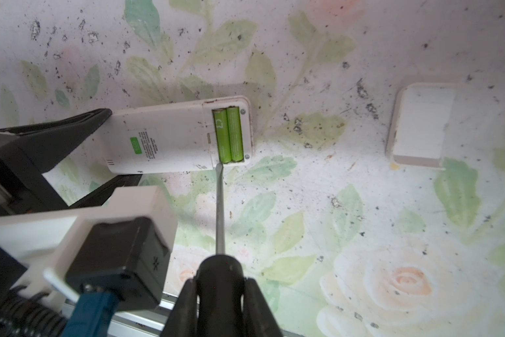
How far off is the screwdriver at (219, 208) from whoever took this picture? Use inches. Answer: 5.6 inches
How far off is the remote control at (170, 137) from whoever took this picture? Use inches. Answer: 7.3 inches
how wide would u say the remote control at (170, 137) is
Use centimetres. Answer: 5.5 centimetres
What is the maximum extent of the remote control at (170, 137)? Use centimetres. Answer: 13.6 centimetres
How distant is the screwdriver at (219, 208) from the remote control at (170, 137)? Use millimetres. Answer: 77 millimetres
